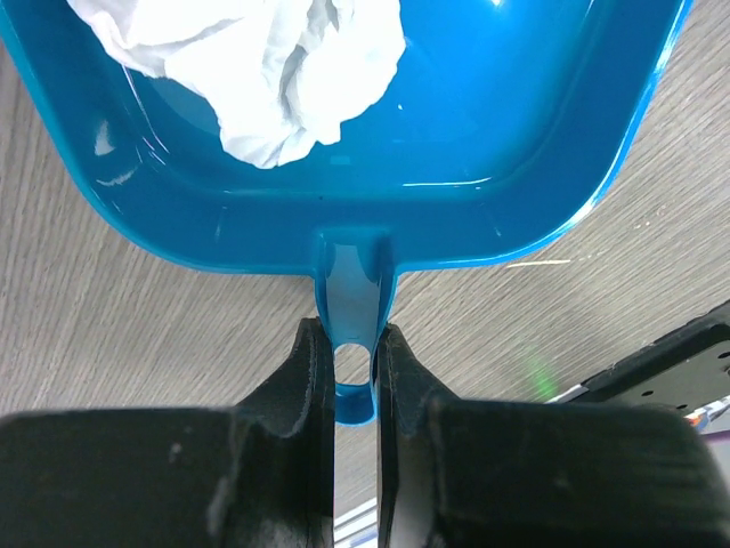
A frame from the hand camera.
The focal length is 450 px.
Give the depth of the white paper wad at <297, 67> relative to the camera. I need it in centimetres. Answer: About 8.2cm
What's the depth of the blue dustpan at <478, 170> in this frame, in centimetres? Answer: About 11.9cm
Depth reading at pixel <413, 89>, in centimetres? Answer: About 10.5cm
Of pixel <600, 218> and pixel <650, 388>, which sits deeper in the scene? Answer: Pixel <650, 388>
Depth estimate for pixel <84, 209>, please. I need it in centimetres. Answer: About 12.1cm
